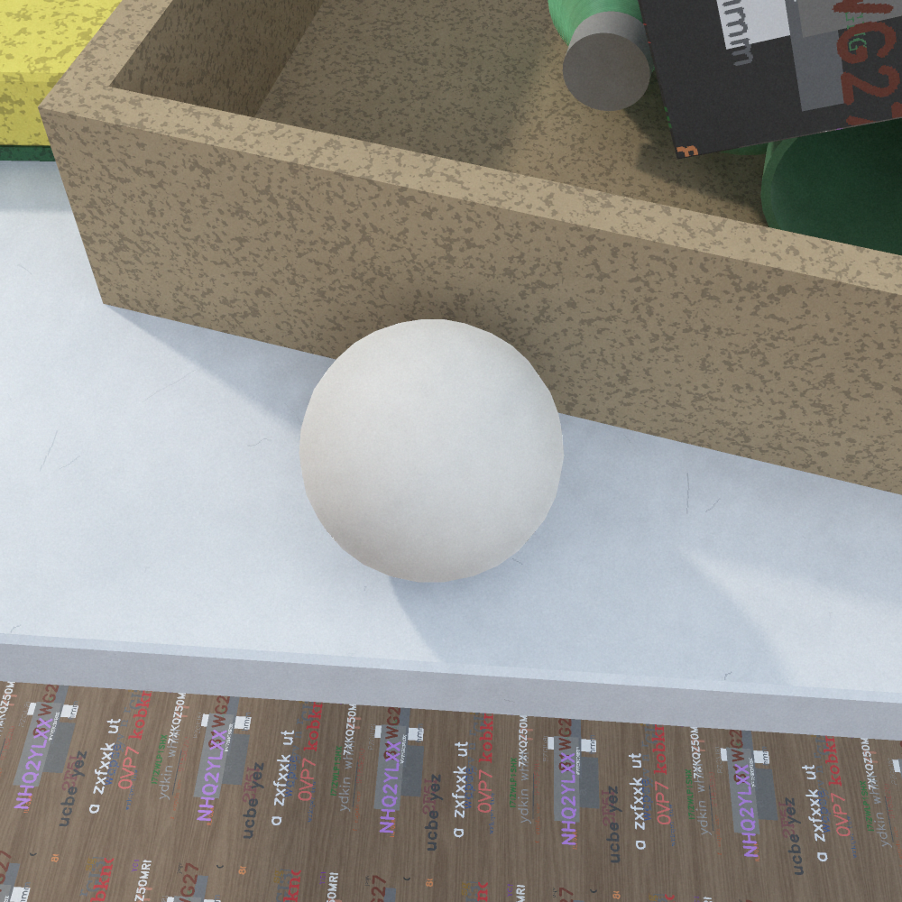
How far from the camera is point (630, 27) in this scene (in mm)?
354

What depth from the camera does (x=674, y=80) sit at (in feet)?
0.883

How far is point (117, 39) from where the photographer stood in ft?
0.970

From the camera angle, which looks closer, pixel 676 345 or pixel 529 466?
pixel 529 466

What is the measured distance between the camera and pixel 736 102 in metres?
0.269

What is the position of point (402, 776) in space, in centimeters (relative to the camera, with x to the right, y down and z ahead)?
(-4.3, 28.8, 94.2)

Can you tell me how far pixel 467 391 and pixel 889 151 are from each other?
0.758 feet

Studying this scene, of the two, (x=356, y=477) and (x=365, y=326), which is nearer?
(x=356, y=477)

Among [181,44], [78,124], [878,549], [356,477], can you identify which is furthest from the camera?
[181,44]

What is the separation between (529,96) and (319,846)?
0.702 meters

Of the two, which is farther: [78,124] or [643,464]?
[643,464]

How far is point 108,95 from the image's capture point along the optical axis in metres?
0.282

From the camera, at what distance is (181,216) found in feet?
0.973

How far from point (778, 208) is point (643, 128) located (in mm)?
71

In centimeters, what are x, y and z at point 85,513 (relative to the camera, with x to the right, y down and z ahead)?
(-10.1, 1.7, 29.5)

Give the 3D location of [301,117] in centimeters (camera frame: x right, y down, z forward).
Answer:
(-5.5, -12.2, 39.1)

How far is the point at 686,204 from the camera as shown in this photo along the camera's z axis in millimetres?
372

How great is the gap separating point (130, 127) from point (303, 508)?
11.0cm

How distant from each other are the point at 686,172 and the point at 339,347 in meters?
0.148

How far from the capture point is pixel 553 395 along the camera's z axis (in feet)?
1.036

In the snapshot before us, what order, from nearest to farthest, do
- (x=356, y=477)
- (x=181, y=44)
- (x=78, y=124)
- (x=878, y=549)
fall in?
(x=356, y=477), (x=78, y=124), (x=878, y=549), (x=181, y=44)

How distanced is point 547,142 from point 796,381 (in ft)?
0.497

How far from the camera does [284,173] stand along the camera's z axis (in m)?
0.273
